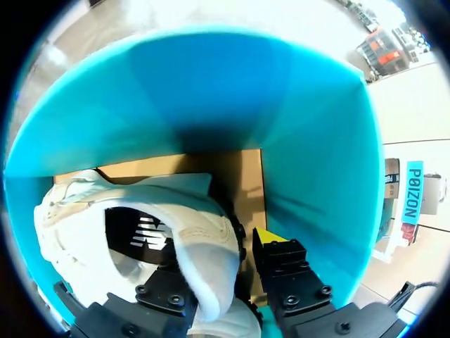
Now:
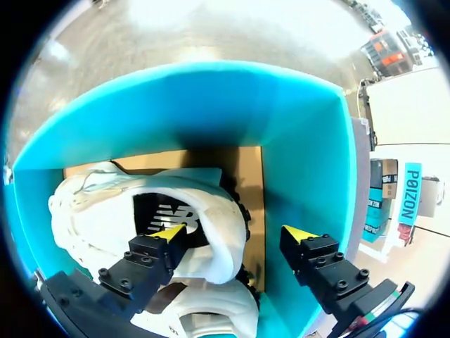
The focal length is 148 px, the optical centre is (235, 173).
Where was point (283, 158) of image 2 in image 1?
[291, 161]
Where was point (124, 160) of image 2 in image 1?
[111, 167]
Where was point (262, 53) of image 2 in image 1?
hidden
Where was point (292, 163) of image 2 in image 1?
[303, 165]
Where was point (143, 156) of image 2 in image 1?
[134, 162]
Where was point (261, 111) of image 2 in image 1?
[268, 100]
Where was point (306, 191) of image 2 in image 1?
[323, 199]
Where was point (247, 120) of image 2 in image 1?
[250, 114]
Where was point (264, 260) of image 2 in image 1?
hidden
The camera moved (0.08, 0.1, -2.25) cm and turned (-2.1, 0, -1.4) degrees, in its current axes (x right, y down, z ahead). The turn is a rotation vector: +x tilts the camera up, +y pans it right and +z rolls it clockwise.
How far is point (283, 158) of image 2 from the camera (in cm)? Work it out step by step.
In image 1: (291, 161)
Lens distortion: small
Without the rotation = (291, 161) rotated by (2.1, 0, 1.4) degrees = (292, 157)
Disparity in x = 292 − 283 = 9 px, too small to triangulate
Depth by eye ≈ 13.9 cm
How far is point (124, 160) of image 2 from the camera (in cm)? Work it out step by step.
In image 1: (111, 167)
Lens distortion: too large to triangulate
Depth by eye ≈ 15.8 cm
